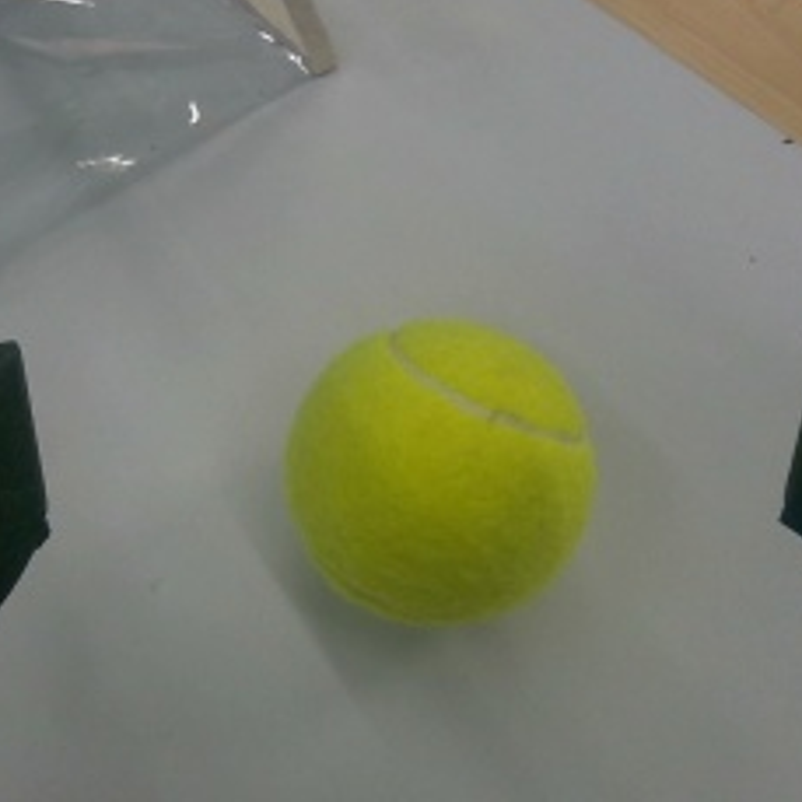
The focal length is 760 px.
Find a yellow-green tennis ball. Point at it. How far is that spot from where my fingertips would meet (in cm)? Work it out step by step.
Where the fingertips would meet: at (419, 425), depth ≈ 11.2 cm
Yellow-green tennis ball: at (439, 450), depth ≈ 14.4 cm
Ahead = object depth - fingertip depth = 14.4 - 11.2 = 3.2 cm
Right of the fingertips ≈ 0.6 cm
Down from the fingertips ≈ 0.7 cm
Total distance = √(ahead² + right² + down²) = √(3.2² + 0.6² + 0.7²) = 3.3 cm
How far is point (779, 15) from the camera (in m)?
0.318
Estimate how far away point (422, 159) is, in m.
0.262
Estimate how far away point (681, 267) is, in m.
0.239
